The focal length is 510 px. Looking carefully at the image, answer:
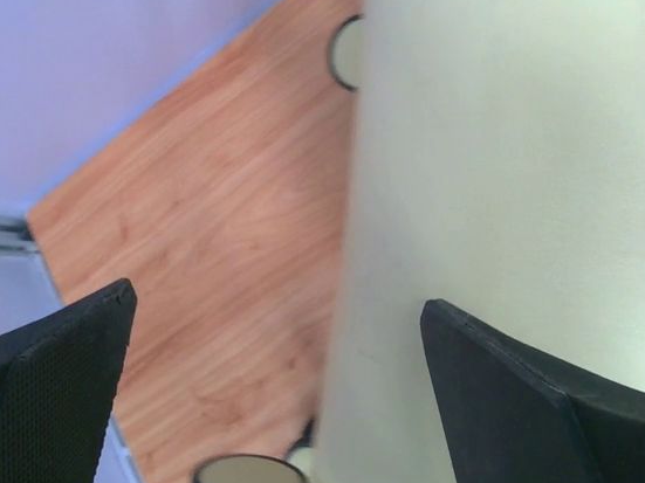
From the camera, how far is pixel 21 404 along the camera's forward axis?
9.1 centimetres

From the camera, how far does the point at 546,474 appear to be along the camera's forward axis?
88mm

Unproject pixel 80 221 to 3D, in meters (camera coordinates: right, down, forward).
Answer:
(-0.235, -0.019, 0.469)

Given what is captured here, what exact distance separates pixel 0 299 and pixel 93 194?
14.1 centimetres

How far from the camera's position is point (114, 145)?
0.464m

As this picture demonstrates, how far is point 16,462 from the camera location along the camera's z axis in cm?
9.0

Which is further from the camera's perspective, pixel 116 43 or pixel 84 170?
pixel 84 170

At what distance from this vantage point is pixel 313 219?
0.406 meters

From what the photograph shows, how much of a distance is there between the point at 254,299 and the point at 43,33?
0.250 m

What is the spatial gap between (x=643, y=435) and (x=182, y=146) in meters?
0.426

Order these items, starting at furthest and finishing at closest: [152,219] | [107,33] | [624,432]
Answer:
[152,219] > [107,33] > [624,432]

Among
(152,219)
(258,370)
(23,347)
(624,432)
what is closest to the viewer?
(624,432)

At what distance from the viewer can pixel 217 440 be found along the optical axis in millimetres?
416

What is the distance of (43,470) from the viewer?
101mm

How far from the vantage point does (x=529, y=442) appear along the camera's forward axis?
0.093m

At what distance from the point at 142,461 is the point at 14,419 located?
395mm

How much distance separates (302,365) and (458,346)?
289 mm

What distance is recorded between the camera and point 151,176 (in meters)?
0.450

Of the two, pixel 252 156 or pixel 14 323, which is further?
pixel 14 323

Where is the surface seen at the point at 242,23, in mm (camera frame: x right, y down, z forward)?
(-69, -188, 429)

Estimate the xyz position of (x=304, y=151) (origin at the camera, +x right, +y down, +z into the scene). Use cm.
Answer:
(-1.5, -7.3, 41.1)

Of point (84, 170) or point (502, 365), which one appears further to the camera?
point (84, 170)

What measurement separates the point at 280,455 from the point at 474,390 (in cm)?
32.4
